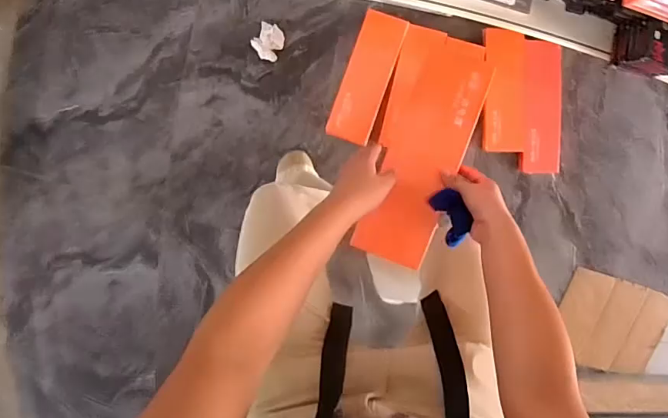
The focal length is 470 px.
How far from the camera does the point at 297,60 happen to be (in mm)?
1174

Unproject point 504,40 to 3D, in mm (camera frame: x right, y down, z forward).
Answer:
(416, -413, 1054)

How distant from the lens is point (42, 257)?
134.9 centimetres

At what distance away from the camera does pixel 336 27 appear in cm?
114.5

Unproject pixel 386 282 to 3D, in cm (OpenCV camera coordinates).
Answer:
(13.0, 18.5, 117.4)

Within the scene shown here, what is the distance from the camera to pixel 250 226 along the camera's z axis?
723 mm

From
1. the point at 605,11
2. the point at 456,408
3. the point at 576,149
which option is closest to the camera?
the point at 456,408

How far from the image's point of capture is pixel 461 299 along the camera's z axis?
2.160 feet

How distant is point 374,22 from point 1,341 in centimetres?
178.8

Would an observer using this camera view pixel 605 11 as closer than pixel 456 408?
No

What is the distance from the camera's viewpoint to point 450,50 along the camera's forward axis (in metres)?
1.07

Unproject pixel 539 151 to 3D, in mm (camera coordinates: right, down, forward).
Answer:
(524, -144, 1118)

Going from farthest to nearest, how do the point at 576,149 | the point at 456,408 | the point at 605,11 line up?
the point at 576,149, the point at 605,11, the point at 456,408

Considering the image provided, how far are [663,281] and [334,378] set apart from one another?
4.118 feet

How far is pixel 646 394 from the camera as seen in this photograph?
126.1cm

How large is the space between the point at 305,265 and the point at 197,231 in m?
0.90

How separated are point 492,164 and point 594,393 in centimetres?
87.3

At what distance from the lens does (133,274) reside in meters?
1.34

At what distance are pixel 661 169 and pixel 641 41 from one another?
501mm

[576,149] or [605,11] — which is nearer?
[605,11]

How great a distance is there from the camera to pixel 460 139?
640 mm

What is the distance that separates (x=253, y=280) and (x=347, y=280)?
85.0 centimetres
